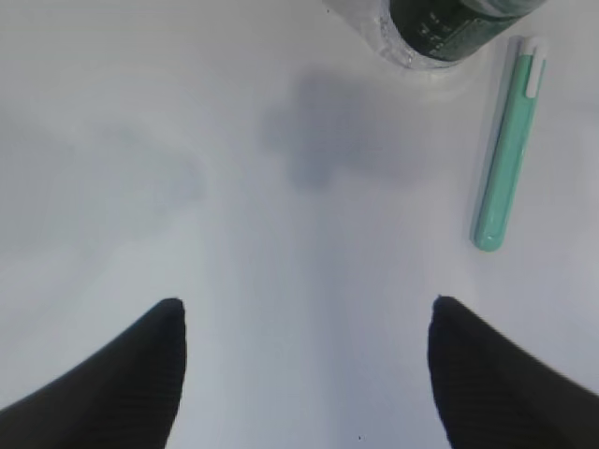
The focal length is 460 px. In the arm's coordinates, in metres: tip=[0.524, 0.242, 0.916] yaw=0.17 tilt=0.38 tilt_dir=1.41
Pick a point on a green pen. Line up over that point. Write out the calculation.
Green pen: at (520, 105)
Spot straight below the gripper: (272, 268)
Gap right in the picture ≈ 0.141 m
Gap up in the picture ≈ 0.095 m
Picture right, in the arm's axes = (cos(yaw), sin(yaw)) = (cos(0.17), sin(0.17)) = (0.986, 0.169)
Picture up, in the arm's axes = (-sin(yaw), cos(yaw)) = (-0.169, 0.986)
Move = gap right × picture right + gap up × picture up = 0.141 × (0.986, 0.169) + 0.095 × (-0.169, 0.986) = (0.123, 0.117) m
Goal = tip + move = (0.524, 0.242) + (0.123, 0.117) = (0.647, 0.359) m
Length of the move = √(0.123² + 0.117²) = 0.170 m
Already lined up (within 0.02 m)? 0.170 ≥ 0.02, so no
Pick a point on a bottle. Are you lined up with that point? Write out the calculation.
Bottle: at (442, 32)
Spot straight below the gripper: (272, 268)
Gap right in the picture ≈ 0.073 m
Gap up in the picture ≈ 0.116 m
Picture right, in the arm's axes = (cos(yaw), sin(yaw)) = (cos(0.17), sin(0.17)) = (0.986, 0.169)
Picture up, in the arm's axes = (-sin(yaw), cos(yaw)) = (-0.169, 0.986)
Move = gap right × picture right + gap up × picture up = 0.073 × (0.986, 0.169) + 0.116 × (-0.169, 0.986) = (0.052, 0.127) m
Goal = tip + move = (0.524, 0.242) + (0.052, 0.127) = (0.576, 0.369) m
Length of the move = √(0.052² + 0.127²) = 0.137 m
Lined up (within 0.02 m)? 0.137 ≥ 0.02, so no
